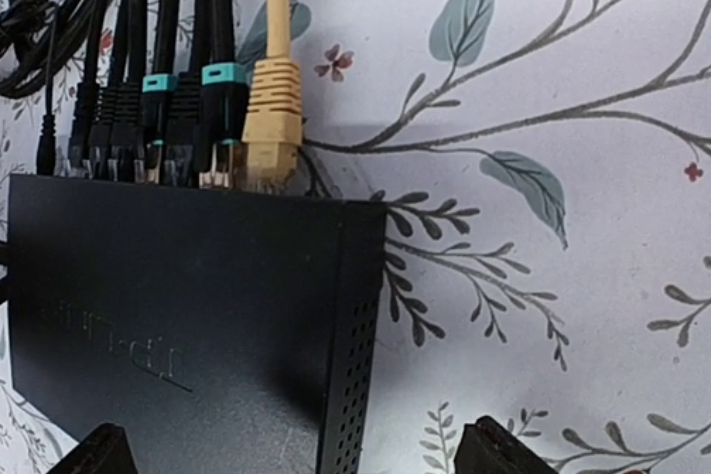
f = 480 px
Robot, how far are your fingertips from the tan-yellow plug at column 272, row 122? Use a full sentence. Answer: Measured at the fingertips, my distance to the tan-yellow plug at column 272, row 122 is 0.076 metres.
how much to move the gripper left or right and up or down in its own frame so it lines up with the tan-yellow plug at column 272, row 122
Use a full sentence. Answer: The sideways and vertical offset from the gripper's axis to the tan-yellow plug at column 272, row 122 is 0.005 metres left and 0.055 metres up.
